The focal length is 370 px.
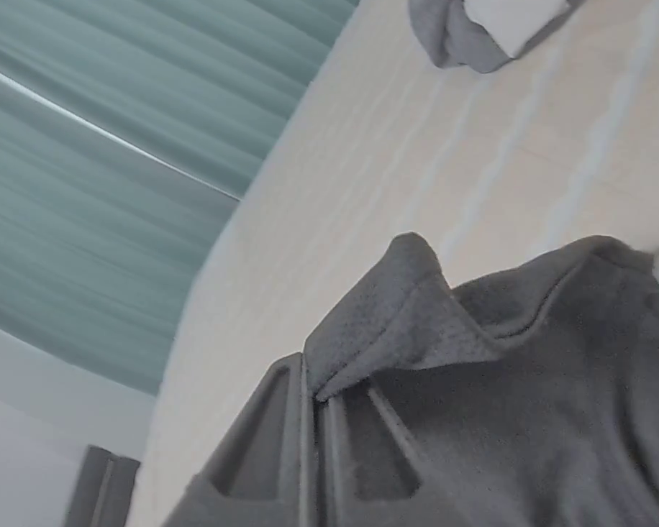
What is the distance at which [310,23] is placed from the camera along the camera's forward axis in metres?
1.281

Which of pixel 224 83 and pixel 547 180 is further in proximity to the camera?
pixel 224 83

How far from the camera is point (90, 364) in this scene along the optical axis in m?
2.157

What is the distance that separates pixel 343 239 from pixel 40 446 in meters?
2.391

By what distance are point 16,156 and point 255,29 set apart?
131.0cm

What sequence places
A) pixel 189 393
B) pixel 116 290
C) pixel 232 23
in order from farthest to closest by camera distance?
1. pixel 116 290
2. pixel 232 23
3. pixel 189 393

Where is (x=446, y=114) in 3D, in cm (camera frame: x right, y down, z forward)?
(12.1, -14.5, 34.8)

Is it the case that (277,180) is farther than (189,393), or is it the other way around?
(277,180)

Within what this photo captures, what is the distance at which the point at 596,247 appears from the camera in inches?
5.63

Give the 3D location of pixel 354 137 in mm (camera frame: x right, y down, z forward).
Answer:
(41, -194, 560)

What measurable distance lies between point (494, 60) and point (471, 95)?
0.041 m

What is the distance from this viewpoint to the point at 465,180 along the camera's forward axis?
294 mm

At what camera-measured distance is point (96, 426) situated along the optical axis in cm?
205.6

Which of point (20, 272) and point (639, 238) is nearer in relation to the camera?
point (639, 238)

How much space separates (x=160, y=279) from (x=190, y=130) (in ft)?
2.710

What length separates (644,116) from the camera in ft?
0.538

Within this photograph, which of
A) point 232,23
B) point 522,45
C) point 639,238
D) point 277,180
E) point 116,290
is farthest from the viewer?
point 116,290

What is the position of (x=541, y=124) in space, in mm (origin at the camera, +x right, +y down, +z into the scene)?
(154, -92, 234)

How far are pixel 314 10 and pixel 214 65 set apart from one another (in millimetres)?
475

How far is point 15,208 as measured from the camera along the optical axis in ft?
5.005

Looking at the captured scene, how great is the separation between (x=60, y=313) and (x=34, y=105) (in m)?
1.214

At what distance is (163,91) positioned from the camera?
4.430 ft

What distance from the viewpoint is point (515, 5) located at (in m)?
0.239
